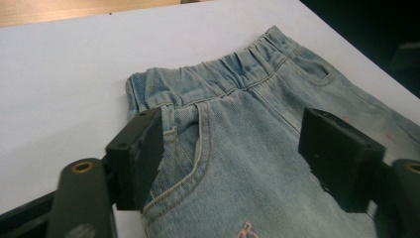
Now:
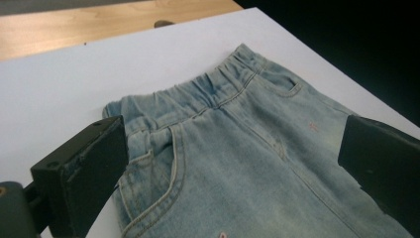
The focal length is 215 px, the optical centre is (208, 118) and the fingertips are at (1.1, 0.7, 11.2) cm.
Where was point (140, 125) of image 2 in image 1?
[165, 100]
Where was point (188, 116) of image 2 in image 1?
[216, 95]
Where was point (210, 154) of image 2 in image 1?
[237, 137]
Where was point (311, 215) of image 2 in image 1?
[342, 214]
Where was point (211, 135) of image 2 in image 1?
[239, 117]
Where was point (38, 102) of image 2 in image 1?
[61, 69]
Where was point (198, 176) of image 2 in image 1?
[224, 159]
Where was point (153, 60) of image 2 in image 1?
[179, 36]
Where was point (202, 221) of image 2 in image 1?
[226, 207]
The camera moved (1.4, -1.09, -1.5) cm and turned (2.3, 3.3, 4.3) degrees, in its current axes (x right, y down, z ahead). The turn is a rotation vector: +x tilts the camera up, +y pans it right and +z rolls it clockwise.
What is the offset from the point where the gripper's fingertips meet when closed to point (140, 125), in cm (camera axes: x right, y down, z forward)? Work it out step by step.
Same point in image 1: (165, 100)
Lens distortion: small
Without the rotation = (165, 100) rotated by (-2.3, -3.3, -4.3) degrees = (151, 112)
Disparity in y = 112 - 125 = -13 px
Pixels from centre = 112 - 118 = -6 px
Depth = (focal length · move down - pixels from centre · move ahead) / disparity = (215 · (-1.09) - (-6) · (-1.5)) / (-13) = (-234.35 - 9) / (-13) = -243.35 / (-13) = 18.7 cm
Right of the camera = (x - centre x) · depth / focal length = (140 - 208) · 18.7 / 215 = -5.9 cm
Down from the camera = (y - centre y) · depth / focal length = (125 - 118) · 18.7 / 215 = 0.6 cm
From the fingertips = (right, down, depth) - fingertips = (-5.9, 0.6, 18.7) - (1.1, 0.7, 11.2) = (-7.0, -0.1, 7.5) cm
If I closed now, would that point be between the fingertips? no
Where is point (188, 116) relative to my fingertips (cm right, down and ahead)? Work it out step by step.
Same point in image 1: (216, 95)
Lens distortion: small
Without the rotation = (216, 95) rotated by (-2.3, -3.3, -4.3) degrees = (202, 104)
Disparity in x = 202 - 188 = 14 px
Pixels from centre = 202 - 208 = -6 px
Depth = (focal length · move right - pixels from centre · move ahead) / disparity = (215 · 1.4 - (-6) · (-1.5)) / 14 = (301 - 9) / 14 = 292 / 14 = 20.9 cm
Right of the camera = (x - centre x) · depth / focal length = (188 - 208) · 20.9 / 215 = -1.9 cm
Down from the camera = (y - centre y) · depth / focal length = (116 - 118) · 20.9 / 215 = -0.2 cm
From the fingertips = (right, down, depth) - fingertips = (-1.9, -0.2, 20.9) - (1.1, 0.7, 11.2) = (-3.0, -0.9, 9.7) cm
If I closed now, would that point be between the fingertips? no
